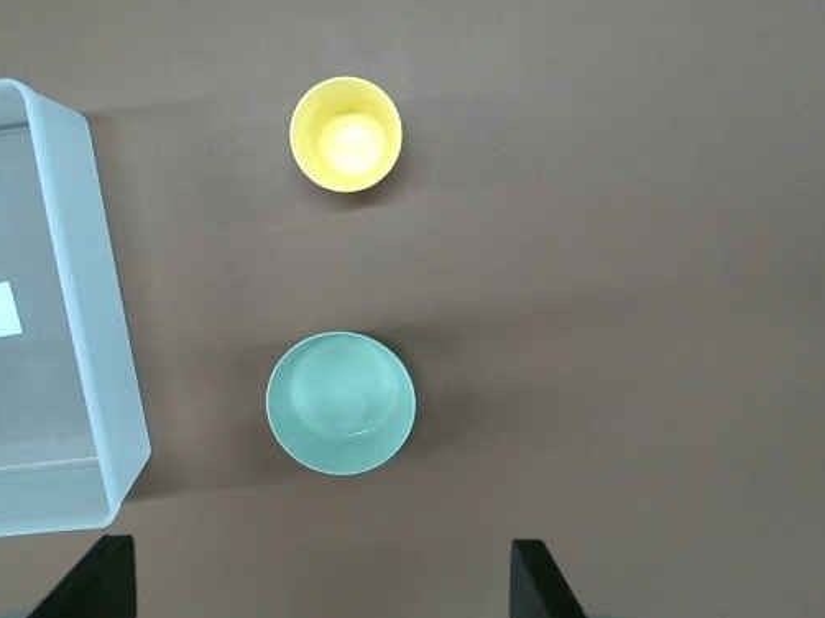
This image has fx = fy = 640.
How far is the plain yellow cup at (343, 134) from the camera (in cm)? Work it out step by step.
True span ≈ 8.2 cm
Edges: (290, 134), (401, 134)
Apparent span = 401 − 290 = 111 px
Distance from the camera = focal length × true span / apparent span = 640 × 8.2 / 111 = 47.3 cm
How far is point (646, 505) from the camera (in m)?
0.57
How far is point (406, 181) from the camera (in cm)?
51.8
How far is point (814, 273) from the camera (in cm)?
52.3
